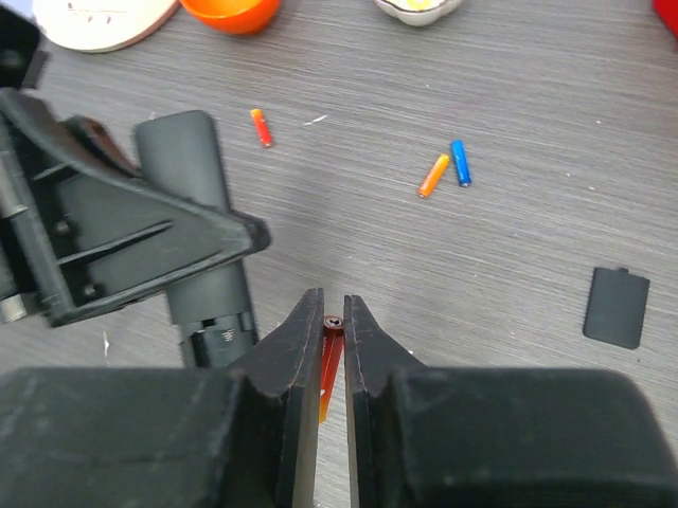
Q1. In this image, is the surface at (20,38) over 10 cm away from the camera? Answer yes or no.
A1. yes

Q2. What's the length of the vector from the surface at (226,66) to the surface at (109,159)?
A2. about 29.0 cm

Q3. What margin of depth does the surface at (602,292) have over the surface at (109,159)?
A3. about 11.1 cm

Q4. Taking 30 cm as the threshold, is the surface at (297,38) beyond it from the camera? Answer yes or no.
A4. yes

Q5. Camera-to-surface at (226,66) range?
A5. about 44.8 cm

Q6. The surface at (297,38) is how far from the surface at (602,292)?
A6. about 38.1 cm

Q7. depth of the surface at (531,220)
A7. about 34.6 cm

